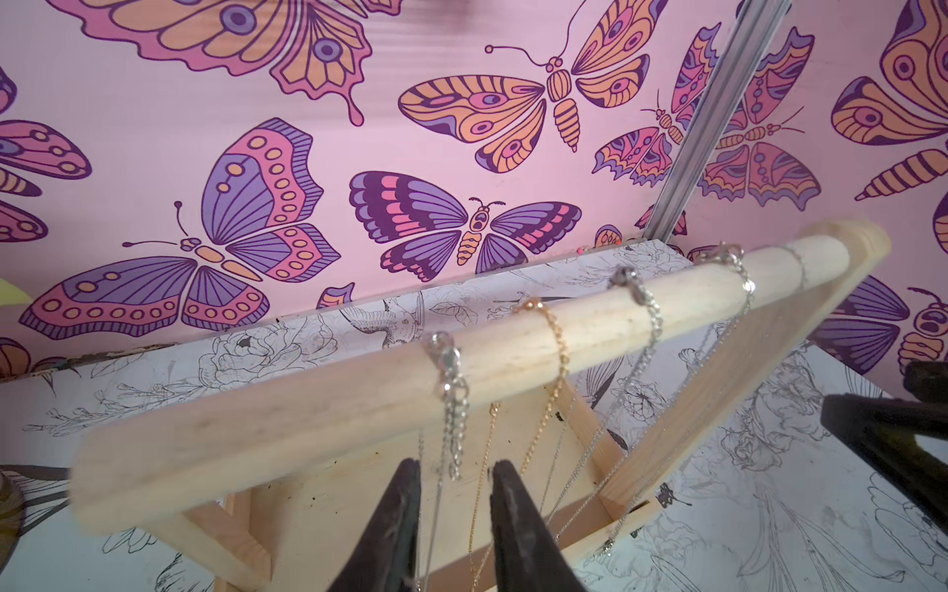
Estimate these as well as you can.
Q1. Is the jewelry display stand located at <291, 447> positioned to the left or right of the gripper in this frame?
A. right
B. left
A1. B

